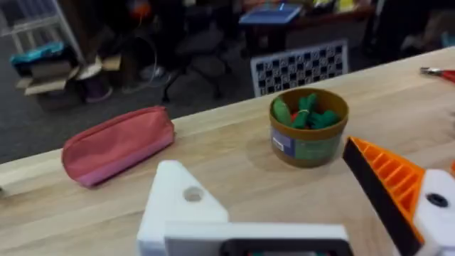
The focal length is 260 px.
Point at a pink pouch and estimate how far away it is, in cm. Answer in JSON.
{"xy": [116, 144], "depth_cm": 55.3}
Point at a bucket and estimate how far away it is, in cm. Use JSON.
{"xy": [308, 145], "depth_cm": 44.3}
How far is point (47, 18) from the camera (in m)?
3.047
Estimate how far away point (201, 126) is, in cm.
64.8
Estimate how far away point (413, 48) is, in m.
2.248
